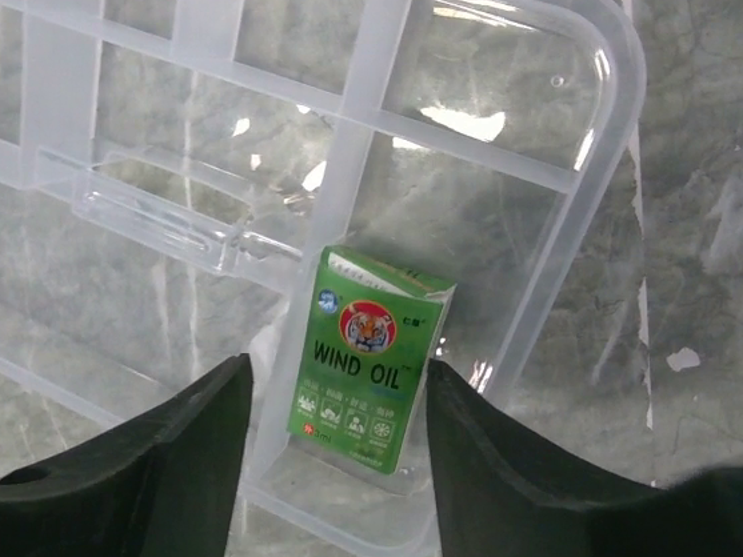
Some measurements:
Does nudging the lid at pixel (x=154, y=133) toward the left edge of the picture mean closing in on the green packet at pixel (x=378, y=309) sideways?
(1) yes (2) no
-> (2) no
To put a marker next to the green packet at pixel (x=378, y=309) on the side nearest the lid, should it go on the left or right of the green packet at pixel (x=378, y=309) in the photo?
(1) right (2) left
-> (2) left
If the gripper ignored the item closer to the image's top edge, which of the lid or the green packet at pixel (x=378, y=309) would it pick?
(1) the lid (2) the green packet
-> (2) the green packet
